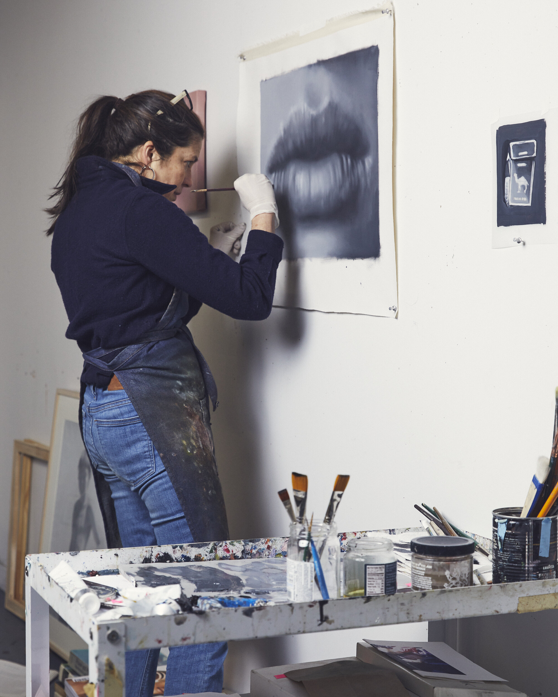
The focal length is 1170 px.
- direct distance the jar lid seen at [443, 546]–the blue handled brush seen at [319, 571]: 0.20 m.
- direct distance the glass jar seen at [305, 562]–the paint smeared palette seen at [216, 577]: 0.20 m.
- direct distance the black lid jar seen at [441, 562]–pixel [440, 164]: 0.86 m.
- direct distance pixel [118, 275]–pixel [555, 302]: 0.91 m.
